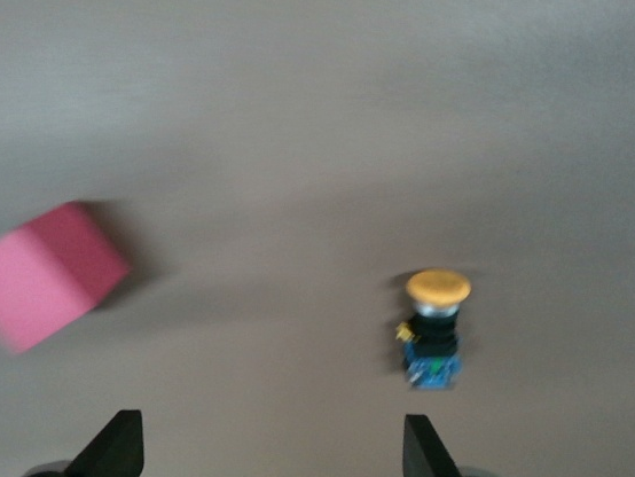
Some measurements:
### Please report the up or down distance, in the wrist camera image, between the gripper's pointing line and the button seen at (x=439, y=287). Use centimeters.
up 4.1 centimeters

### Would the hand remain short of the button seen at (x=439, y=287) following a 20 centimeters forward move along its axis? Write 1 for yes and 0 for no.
0

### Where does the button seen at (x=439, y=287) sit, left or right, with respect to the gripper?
right

